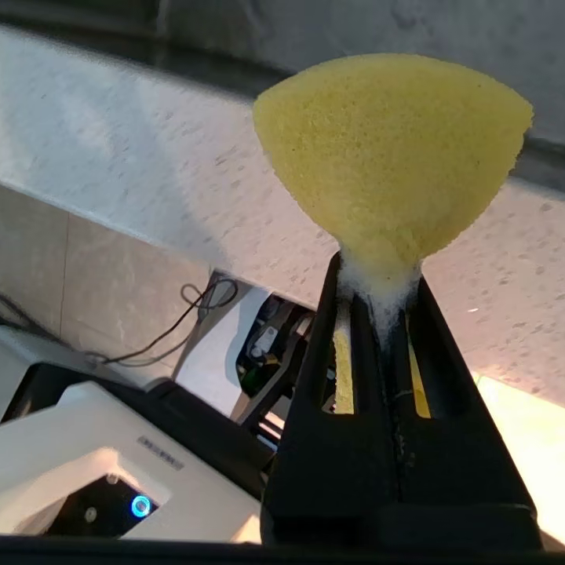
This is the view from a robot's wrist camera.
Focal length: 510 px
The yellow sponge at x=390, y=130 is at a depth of 9.4 centimeters.
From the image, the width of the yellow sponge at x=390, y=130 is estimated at 4.2 centimeters.
